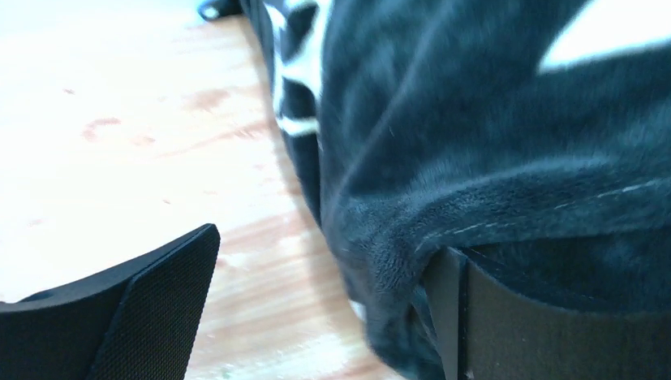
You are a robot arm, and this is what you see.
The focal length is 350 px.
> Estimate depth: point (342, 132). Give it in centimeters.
18.1 cm.
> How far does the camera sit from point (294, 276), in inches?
11.7 in.
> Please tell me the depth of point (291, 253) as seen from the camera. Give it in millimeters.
306 mm.
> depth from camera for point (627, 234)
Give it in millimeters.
95 mm.
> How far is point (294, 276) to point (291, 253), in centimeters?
2.0 cm.
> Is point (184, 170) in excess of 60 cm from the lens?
No.
